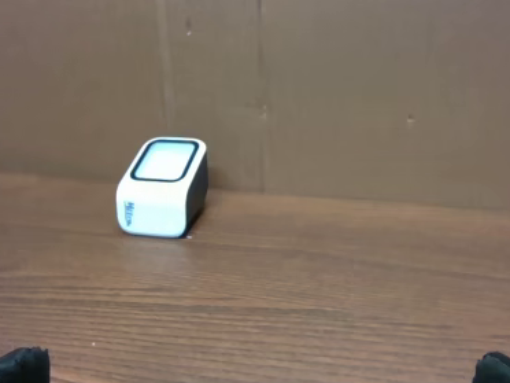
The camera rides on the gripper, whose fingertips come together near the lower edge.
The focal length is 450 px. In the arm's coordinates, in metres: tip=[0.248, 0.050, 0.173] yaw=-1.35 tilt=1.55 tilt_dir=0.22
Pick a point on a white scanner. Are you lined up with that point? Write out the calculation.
White scanner: pixel (163, 187)
Where the gripper would land, going straight down: below the picture
Offset right in the picture ≈ -0.122 m
Offset up in the picture ≈ 0.411 m
Picture right, in the arm's axes = (cos(yaw), sin(yaw)) = (cos(-1.35), sin(-1.35)) = (0.219, -0.976)
Picture up, in the arm's axes = (-sin(yaw), cos(yaw)) = (0.976, 0.219)
Move = offset right × picture right + offset up × picture up = -0.122 × (0.219, -0.976) + 0.411 × (0.976, 0.219) = (0.374, 0.209) m
New position = tip + move = (0.248, 0.050) + (0.374, 0.209) = (0.622, 0.259) m
Distance to move = √(0.374² + 0.209²) = 0.428 m
Lined up (within 0.02 m)? 0.428 ≥ 0.02, so no
